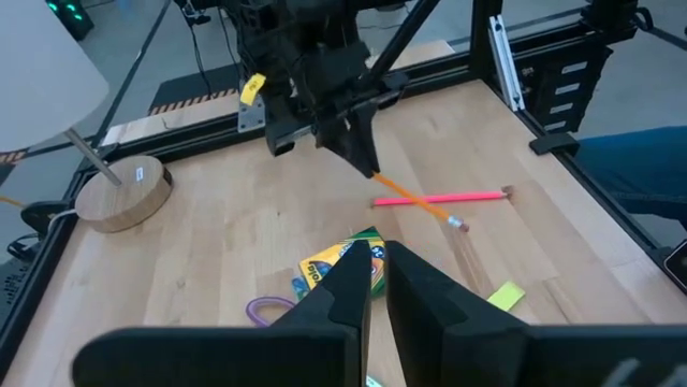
Could you estimate how far the pink pencil is from the camera? -> about 44.0 cm
What is the lateral distance, with direction, from the gripper tips to the pink pencil? -> right by 17.1 cm
